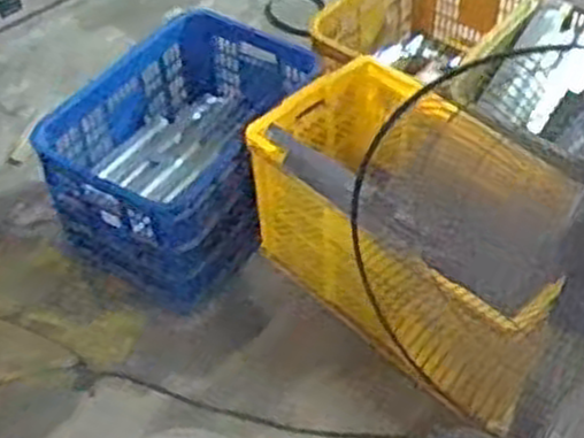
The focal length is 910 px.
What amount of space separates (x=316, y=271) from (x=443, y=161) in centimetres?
34.9

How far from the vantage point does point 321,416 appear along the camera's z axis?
173.8cm

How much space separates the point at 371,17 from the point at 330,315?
2.483 feet

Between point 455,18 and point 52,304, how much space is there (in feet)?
3.977

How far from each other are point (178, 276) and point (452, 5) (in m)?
1.034

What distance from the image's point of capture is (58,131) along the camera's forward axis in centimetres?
183.3

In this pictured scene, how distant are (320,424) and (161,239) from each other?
46.6 cm

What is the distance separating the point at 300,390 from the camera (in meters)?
1.777

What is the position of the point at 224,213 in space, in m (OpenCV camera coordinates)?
(-0.129, -0.012, 1.814)

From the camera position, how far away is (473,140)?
6.133ft

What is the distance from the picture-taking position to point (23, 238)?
1.930 meters

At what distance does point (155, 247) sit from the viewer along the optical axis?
1.807m

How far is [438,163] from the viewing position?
1.871 metres

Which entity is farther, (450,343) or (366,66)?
(366,66)

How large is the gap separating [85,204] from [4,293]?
0.254m

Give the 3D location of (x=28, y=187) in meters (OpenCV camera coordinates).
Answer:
(-0.584, -0.071, 2.121)

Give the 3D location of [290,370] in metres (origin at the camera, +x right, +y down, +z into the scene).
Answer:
(0.000, 0.308, 1.881)

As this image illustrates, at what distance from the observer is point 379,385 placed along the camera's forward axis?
169.7cm

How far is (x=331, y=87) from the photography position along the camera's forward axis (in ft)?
6.067
